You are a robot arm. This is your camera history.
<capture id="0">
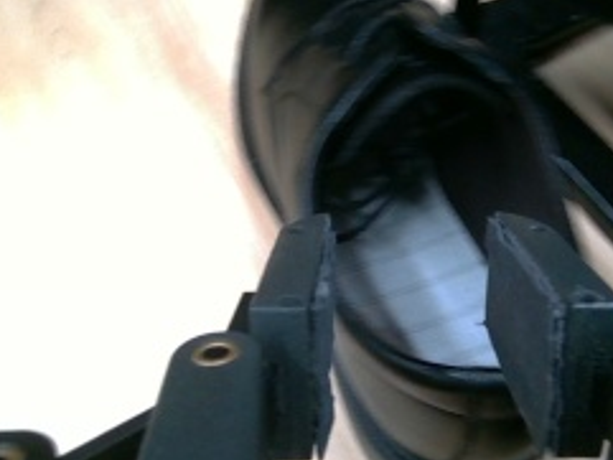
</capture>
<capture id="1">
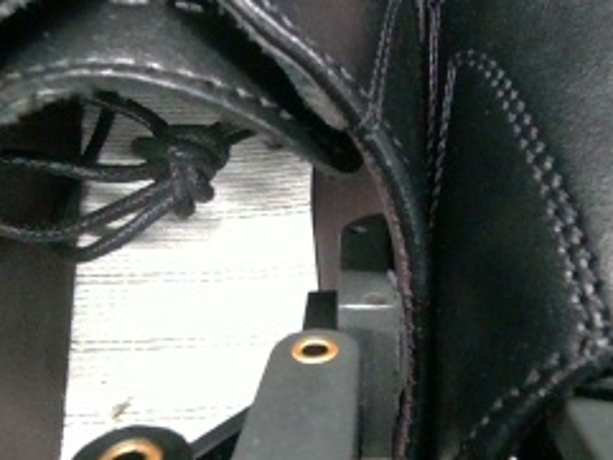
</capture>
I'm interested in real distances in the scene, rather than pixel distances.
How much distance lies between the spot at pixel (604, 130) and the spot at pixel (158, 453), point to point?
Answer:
6.4 centimetres.
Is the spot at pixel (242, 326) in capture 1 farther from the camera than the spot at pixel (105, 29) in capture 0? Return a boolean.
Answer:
False
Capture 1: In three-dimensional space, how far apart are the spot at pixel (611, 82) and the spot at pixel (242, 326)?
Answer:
21.4 centimetres.
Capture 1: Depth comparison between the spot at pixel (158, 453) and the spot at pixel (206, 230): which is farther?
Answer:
The spot at pixel (206, 230).
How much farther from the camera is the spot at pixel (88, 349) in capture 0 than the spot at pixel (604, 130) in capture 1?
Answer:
17.3 centimetres.
